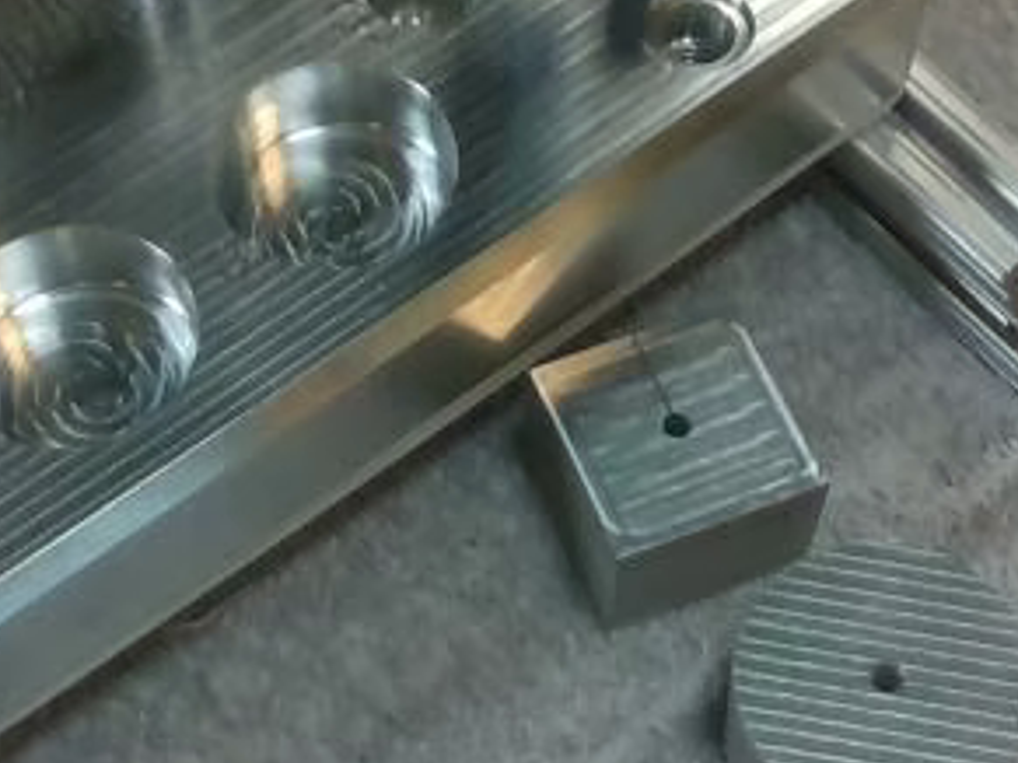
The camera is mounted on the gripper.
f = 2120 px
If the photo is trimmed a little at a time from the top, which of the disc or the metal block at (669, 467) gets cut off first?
The metal block.
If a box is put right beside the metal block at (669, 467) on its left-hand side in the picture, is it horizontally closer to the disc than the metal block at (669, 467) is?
No.
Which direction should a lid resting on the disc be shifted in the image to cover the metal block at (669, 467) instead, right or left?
Left.
